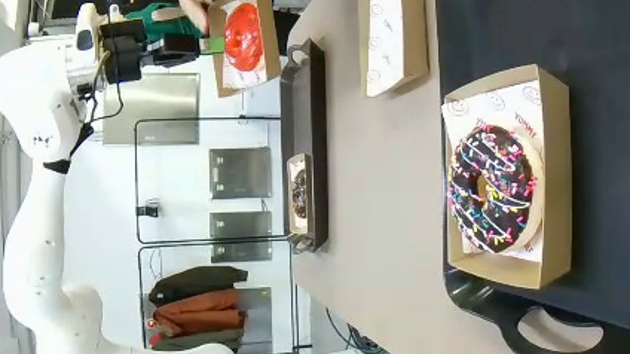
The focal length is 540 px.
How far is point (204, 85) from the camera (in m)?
4.350
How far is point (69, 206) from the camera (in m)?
4.139
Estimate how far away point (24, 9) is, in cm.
354.8
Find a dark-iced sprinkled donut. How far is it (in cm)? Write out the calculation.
Position in the image: (492, 180)
Opposite edges: (481, 249), (501, 127)
Size in the image = √((501 − 481)² + (249 − 127)²) = 124 px
True size ≈ 9.0 cm
Distance = focal length × true size / size in the image = 540 × 9.0 / 124 = 39.2 cm
